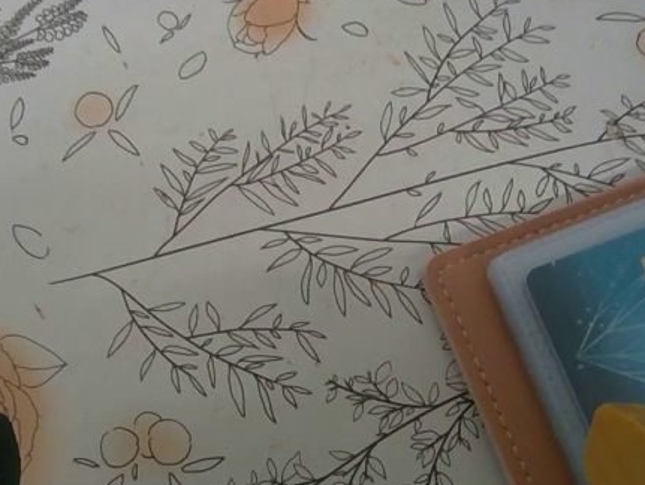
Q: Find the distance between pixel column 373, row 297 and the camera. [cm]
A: 12.9 cm
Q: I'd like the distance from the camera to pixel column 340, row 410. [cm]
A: 12.4 cm
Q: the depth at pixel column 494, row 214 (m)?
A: 0.132 m
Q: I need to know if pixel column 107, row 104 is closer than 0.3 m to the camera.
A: Yes
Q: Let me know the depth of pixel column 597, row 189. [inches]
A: 5.3 in
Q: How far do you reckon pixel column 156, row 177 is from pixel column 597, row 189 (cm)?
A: 9.9 cm
